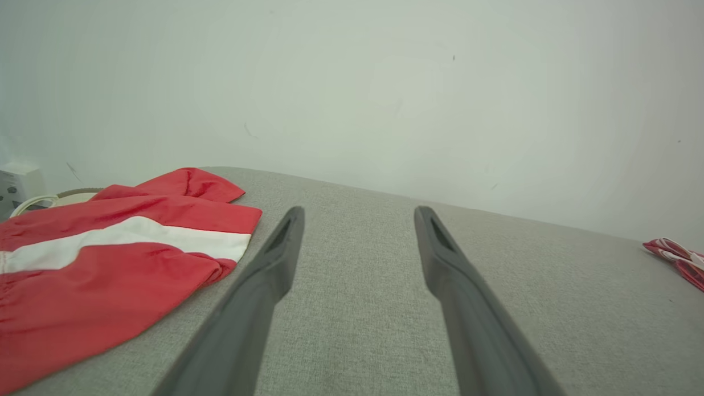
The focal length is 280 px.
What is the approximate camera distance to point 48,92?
56.8 cm

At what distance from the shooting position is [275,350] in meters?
0.19

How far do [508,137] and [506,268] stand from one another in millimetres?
368

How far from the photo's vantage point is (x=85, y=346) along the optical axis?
166 mm

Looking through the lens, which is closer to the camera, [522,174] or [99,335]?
[99,335]

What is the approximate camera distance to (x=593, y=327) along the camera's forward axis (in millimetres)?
243

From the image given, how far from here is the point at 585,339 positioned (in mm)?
230

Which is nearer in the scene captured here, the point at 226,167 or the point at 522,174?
the point at 226,167

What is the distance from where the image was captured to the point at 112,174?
2.096 feet

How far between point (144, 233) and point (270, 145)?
0.40 m

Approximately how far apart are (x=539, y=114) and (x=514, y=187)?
16.0cm

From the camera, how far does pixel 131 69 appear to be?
1.785 feet

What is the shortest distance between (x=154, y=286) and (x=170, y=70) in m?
0.52

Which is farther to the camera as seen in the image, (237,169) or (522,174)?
(522,174)

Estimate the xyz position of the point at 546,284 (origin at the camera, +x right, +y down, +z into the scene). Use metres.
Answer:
(0.204, 0.091, 0.288)

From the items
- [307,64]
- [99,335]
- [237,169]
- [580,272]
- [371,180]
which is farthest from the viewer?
[371,180]

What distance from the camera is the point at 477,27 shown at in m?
0.49

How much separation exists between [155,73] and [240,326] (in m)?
0.67

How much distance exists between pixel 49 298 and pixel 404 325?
24.2cm

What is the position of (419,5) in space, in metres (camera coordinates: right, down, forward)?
(0.122, -0.348, 0.482)

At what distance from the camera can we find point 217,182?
13.66 inches

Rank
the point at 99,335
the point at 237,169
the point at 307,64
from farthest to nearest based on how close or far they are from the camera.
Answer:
the point at 307,64, the point at 237,169, the point at 99,335

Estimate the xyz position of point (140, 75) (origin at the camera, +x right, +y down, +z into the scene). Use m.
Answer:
(-0.436, -0.252, 0.549)
